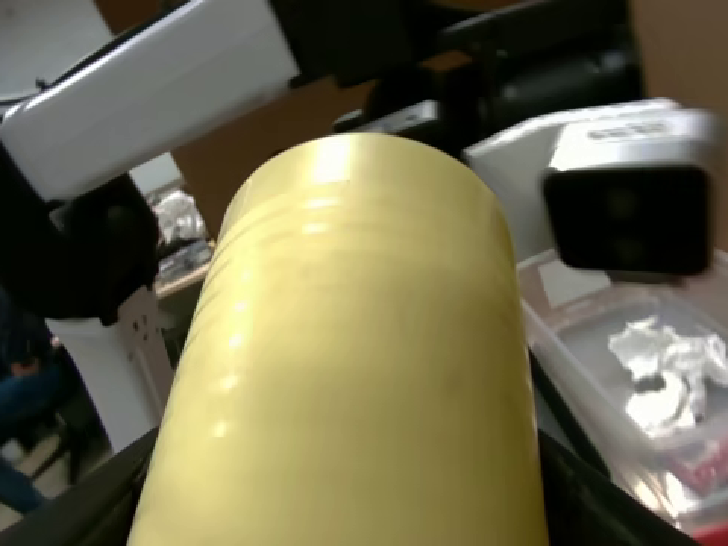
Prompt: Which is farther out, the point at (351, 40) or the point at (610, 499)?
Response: point at (351, 40)

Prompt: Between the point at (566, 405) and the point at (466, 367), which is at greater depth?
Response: point at (566, 405)

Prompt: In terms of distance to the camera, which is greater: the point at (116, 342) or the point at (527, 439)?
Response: point at (116, 342)

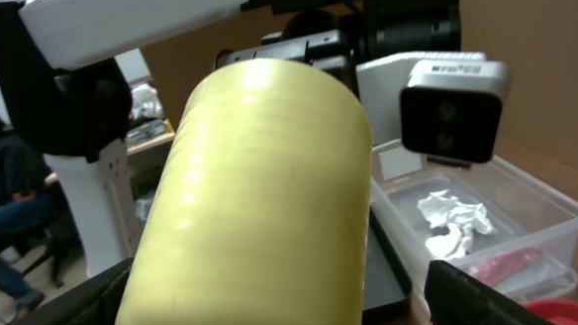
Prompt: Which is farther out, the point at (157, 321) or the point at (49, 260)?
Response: point at (49, 260)

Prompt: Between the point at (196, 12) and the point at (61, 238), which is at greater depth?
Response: point at (61, 238)

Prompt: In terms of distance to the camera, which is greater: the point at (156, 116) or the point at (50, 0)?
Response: point at (156, 116)

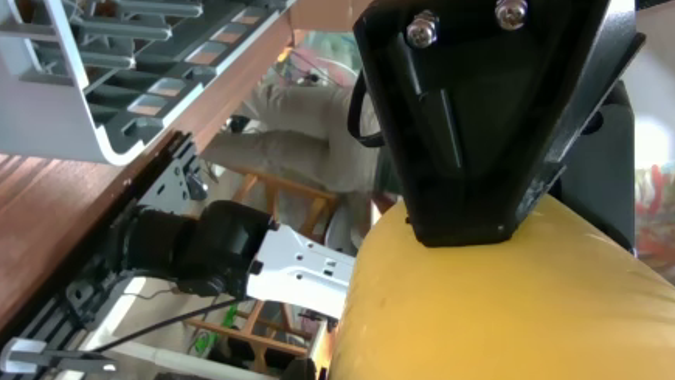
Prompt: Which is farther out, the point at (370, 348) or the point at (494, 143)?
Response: point at (494, 143)

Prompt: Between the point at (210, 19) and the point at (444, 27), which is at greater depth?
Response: point at (210, 19)

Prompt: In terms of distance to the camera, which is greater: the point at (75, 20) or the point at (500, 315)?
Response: point at (75, 20)

